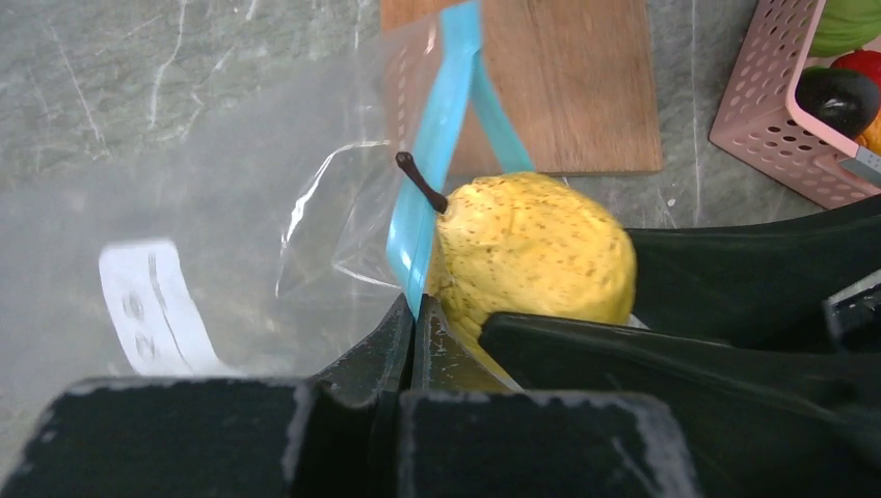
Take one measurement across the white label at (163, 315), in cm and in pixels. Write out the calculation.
Actual size: about 5.1 cm
Edges: (119, 338), (192, 301)
Size in the image = sqrt((192 - 119)^2 + (338 - 301)^2) = 82 px
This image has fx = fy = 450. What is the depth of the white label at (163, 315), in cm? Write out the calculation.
Depth = focal length * actual size / size in the image = 450 * 5.1 / 82 = 28.0 cm
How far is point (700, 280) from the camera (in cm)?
16.5
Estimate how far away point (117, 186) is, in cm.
29.9
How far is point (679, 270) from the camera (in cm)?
16.7
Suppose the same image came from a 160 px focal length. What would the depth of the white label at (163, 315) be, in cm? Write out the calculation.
Depth = focal length * actual size / size in the image = 160 * 5.1 / 82 = 10.0 cm
